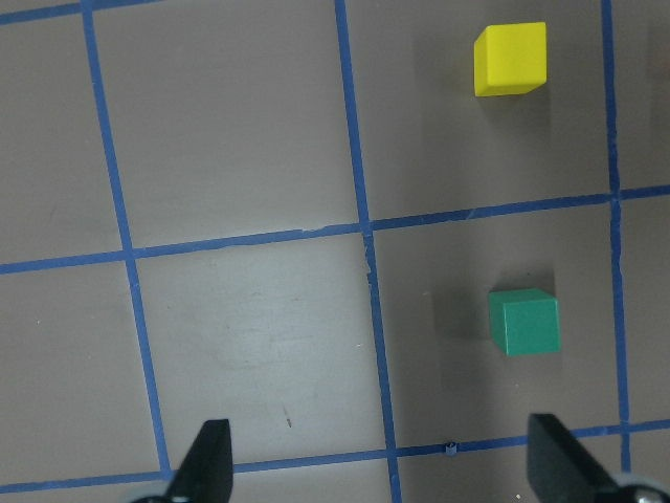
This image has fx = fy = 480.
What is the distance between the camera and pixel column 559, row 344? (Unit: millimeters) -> 441 mm.
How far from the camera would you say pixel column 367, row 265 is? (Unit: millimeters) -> 485 mm.
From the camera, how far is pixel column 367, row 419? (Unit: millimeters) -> 506 mm.
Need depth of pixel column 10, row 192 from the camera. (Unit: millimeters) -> 485 mm.
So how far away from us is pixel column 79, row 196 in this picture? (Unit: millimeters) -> 484 mm.
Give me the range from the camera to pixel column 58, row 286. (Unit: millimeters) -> 496 mm.
